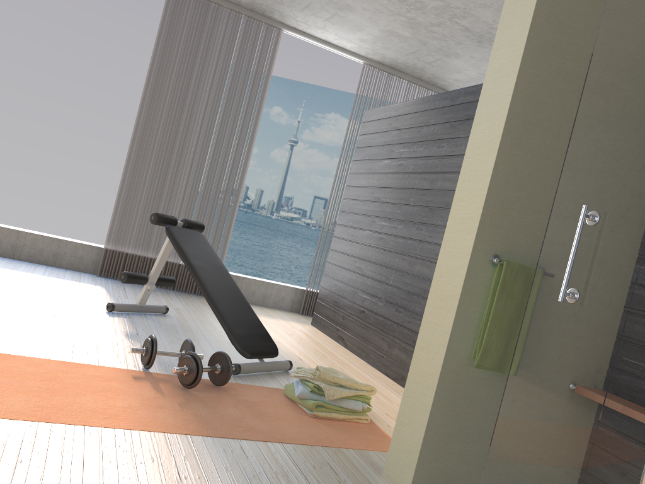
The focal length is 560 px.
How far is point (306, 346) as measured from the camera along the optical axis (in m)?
4.38

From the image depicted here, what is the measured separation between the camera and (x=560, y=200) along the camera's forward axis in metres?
1.81

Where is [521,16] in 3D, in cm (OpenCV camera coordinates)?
(77, -87, 216)

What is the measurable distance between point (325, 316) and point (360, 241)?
2.68ft

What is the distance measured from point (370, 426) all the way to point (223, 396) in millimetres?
748

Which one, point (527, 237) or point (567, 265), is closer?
point (567, 265)

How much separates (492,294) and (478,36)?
3140mm

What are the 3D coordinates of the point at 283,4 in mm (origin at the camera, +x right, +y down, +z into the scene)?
(-342, -2101, 4936)

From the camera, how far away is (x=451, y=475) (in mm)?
2201

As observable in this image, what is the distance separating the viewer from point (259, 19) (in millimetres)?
5363

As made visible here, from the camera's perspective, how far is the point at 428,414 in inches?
84.0

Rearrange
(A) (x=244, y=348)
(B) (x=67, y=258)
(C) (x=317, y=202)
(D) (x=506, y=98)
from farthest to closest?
(C) (x=317, y=202), (B) (x=67, y=258), (A) (x=244, y=348), (D) (x=506, y=98)

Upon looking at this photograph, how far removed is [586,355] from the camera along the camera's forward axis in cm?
160

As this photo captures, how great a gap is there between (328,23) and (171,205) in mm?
2223

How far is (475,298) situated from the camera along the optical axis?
2.15m

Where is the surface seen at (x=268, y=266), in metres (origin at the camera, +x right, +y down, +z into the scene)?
(-3.44, 1.57, 35.24)

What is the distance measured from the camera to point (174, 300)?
16.0 ft

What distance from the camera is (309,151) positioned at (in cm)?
3500

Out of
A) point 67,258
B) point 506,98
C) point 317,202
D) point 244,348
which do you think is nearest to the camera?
point 506,98

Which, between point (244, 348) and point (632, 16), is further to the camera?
point (244, 348)

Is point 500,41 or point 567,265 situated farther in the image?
point 500,41

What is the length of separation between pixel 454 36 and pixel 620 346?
3.78 metres

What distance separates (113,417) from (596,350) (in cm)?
172
